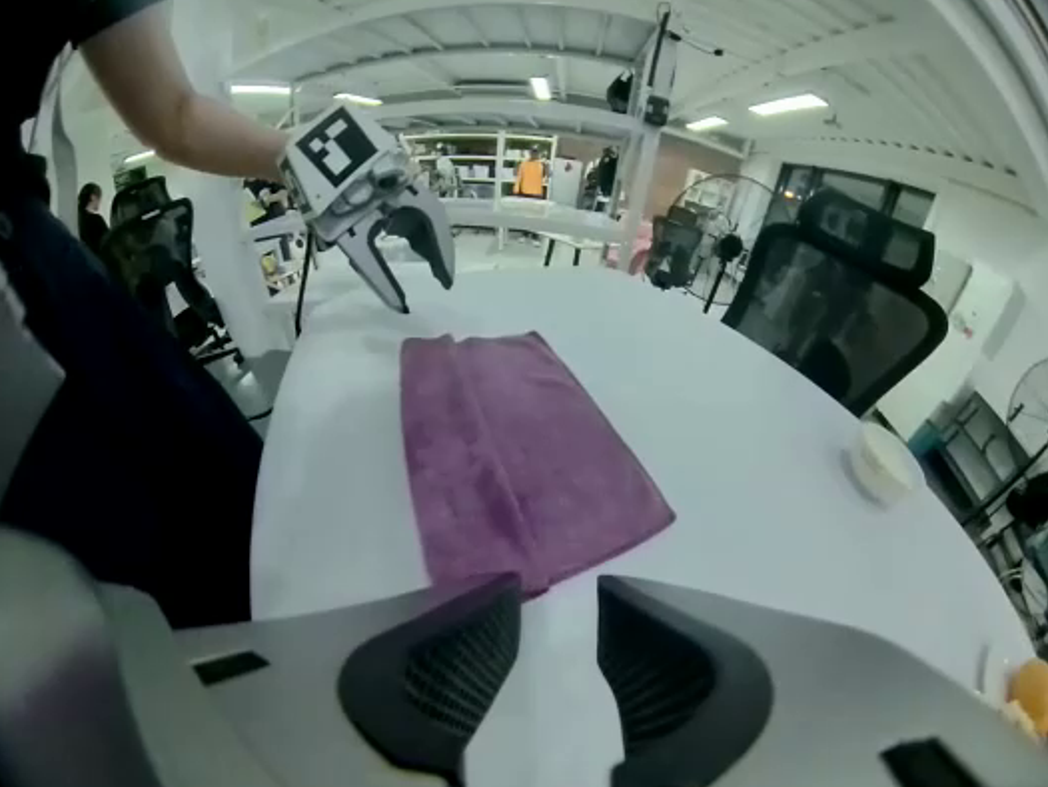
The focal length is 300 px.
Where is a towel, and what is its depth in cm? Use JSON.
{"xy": [527, 484], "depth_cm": 21.5}
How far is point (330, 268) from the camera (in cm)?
173.3
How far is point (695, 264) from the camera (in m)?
2.893
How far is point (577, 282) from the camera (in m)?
0.555
